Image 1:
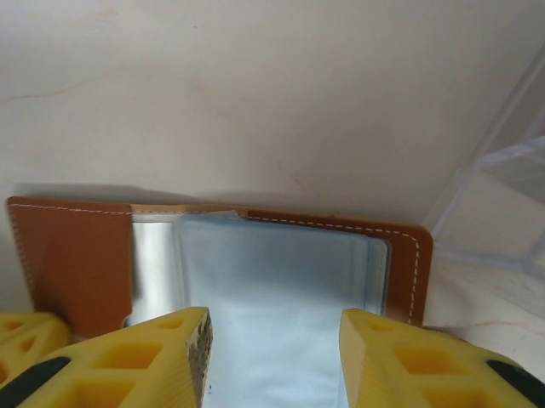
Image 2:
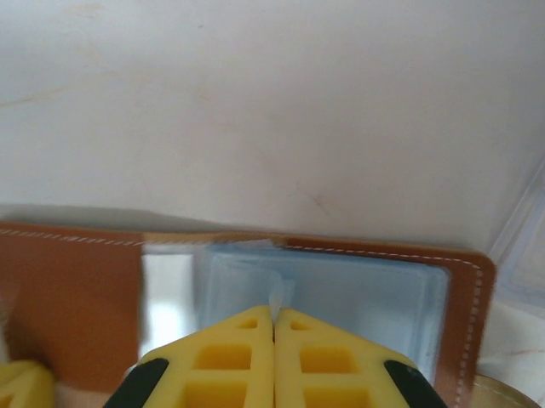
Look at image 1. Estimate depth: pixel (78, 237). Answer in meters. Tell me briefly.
0.132 meters or so.
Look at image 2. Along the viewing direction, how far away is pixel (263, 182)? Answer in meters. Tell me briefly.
Around 0.099 meters.
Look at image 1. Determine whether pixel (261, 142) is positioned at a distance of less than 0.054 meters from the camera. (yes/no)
no
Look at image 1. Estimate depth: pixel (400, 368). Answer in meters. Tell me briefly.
Maybe 0.062 meters.
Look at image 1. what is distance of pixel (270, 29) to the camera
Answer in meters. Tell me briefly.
Approximately 0.102 meters.
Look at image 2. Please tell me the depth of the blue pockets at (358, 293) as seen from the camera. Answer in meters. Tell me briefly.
Around 0.100 meters.
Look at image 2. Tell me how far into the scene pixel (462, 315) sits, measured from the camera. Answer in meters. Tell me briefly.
It's roughly 0.098 meters from the lens.
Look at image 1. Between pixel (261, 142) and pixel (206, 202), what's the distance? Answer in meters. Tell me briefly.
Close to 0.030 meters.
